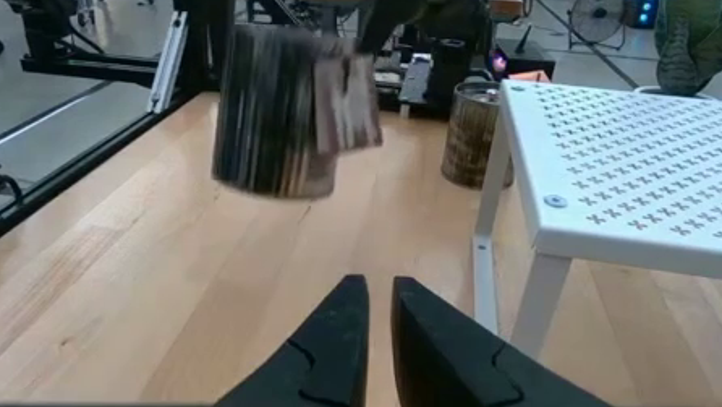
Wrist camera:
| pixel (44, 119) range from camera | 2.603m |
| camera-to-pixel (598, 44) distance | 3.779m |
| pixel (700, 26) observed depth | 0.543m |
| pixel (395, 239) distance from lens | 0.447m |
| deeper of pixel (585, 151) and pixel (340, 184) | pixel (340, 184) |
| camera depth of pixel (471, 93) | 0.539m |
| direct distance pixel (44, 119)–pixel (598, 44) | 3.548m |
